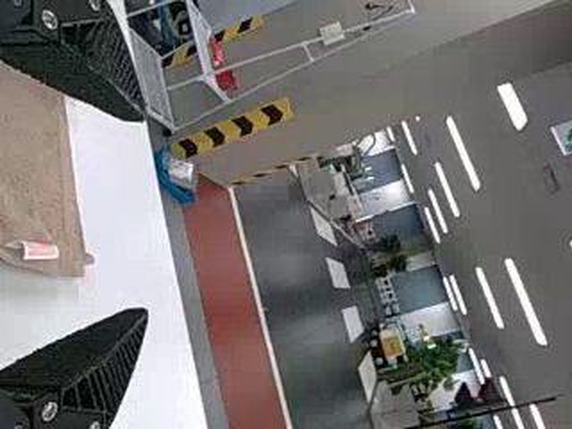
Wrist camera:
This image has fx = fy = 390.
pixel (524, 245) z-depth (feet) ... 16.1
pixel (472, 156) depth from viewpoint (feet) ... 19.2
farther of pixel (265, 320) and pixel (412, 75) ... pixel (265, 320)
range delta pixel (431, 379) minus pixel (174, 199) (feet) ... 18.4
